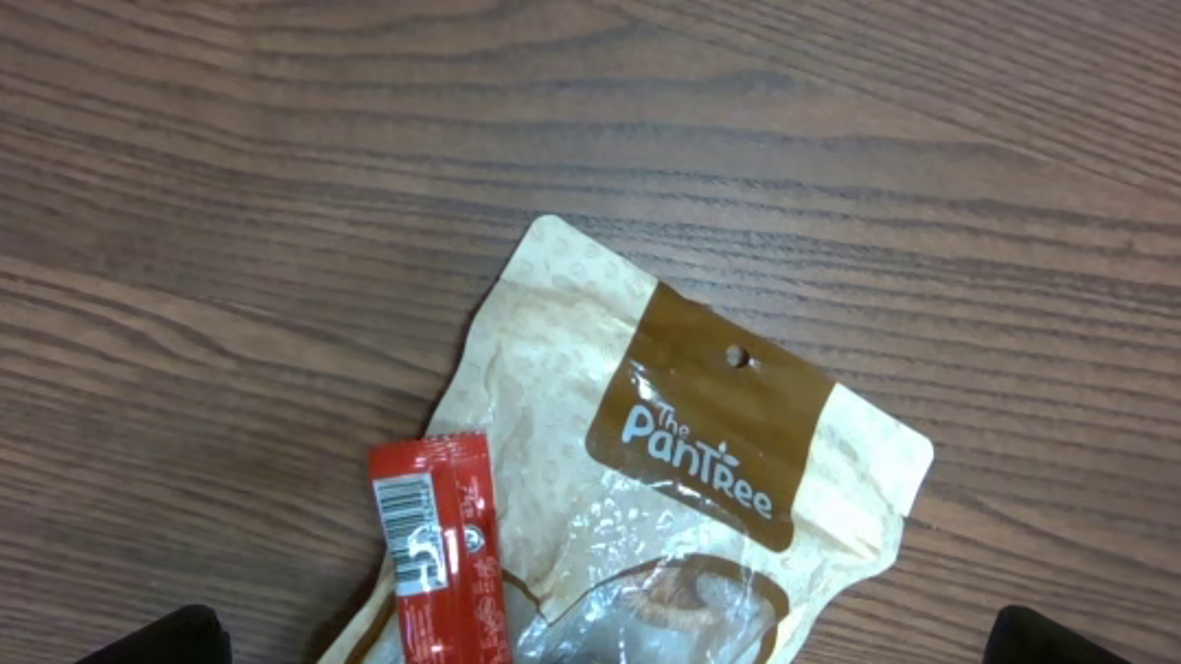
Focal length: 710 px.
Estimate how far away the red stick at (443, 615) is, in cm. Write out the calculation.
Real span ≈ 2.9 cm
Edge pixels: (399, 621), (504, 609)
Span in pixels = √((504 − 399)² + (621 − 609)²) = 106 px
Depth = focal length × real span / span in pixels = 710 × 2.9 / 106 = 19.4 cm
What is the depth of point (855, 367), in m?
0.24
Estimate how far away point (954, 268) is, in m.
0.25
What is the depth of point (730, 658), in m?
0.22
